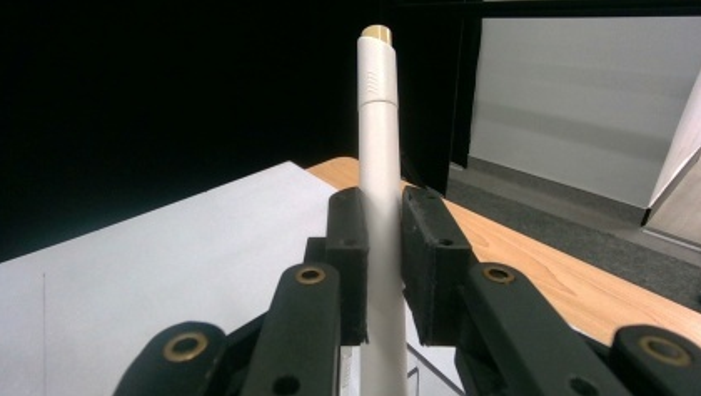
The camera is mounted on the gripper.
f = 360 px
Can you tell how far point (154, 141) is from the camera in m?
0.606 meters from the camera.
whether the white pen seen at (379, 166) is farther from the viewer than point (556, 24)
No.
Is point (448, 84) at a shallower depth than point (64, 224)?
No.
